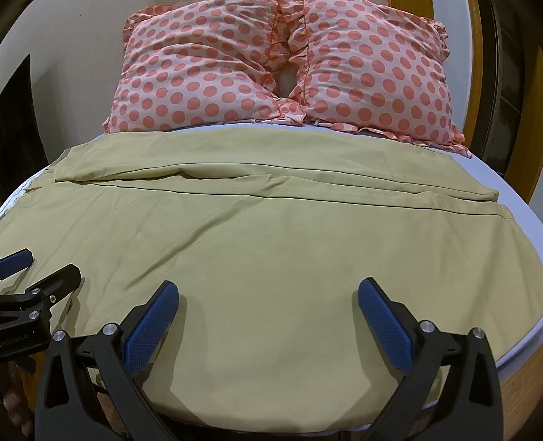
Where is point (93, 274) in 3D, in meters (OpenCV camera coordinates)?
(-0.135, 0.041, 0.119)

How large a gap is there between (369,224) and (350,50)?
37.3cm

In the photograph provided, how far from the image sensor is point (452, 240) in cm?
14.4

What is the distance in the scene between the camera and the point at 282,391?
0.244ft

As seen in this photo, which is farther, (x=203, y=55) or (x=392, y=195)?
(x=203, y=55)

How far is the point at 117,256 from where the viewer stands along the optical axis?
133 mm

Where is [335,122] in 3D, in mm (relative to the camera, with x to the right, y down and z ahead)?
(124, -190, 376)

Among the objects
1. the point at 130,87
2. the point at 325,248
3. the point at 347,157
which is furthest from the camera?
the point at 130,87

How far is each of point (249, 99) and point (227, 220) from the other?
331 mm

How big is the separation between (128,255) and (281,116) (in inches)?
14.77

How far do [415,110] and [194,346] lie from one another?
1.614 feet

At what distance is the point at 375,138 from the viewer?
0.343 m

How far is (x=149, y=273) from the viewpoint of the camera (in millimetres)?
125

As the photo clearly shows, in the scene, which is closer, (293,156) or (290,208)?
(290,208)

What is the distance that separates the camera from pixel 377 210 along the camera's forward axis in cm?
17.5

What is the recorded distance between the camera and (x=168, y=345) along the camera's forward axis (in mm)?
89

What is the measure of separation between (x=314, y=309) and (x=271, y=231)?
2.57 inches

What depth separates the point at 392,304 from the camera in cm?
7.8

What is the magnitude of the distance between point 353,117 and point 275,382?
421 mm

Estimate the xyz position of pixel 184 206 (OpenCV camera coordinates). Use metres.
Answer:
(-0.075, -0.013, 0.177)

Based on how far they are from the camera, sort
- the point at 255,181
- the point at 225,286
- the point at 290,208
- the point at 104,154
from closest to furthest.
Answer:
the point at 225,286, the point at 290,208, the point at 255,181, the point at 104,154

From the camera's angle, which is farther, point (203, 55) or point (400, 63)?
point (203, 55)

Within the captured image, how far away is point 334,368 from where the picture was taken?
82mm
